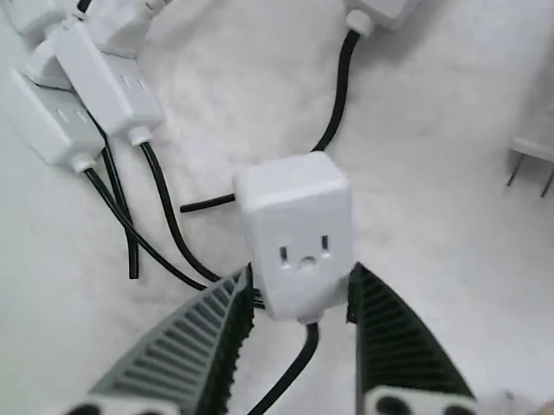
- Can you tell me whether the spot at pixel (99, 322) or the held socket near (299, 246) is closer to the camera? Tell me briefly.
- Looks like the held socket near (299, 246).
- Can you tell how far the spot at pixel (439, 379) is from the camera? Tell me briefly.
- Somewhere near 0.081 meters.
- Measure how much further back the spot at pixel (106, 162) is relative to the spot at pixel (548, 382). Tell me briefly.
- It's 0.036 meters farther away.
- Guess how far the spot at pixel (103, 249) is from the lens. Tell me briefly.
- That's 0.228 meters.
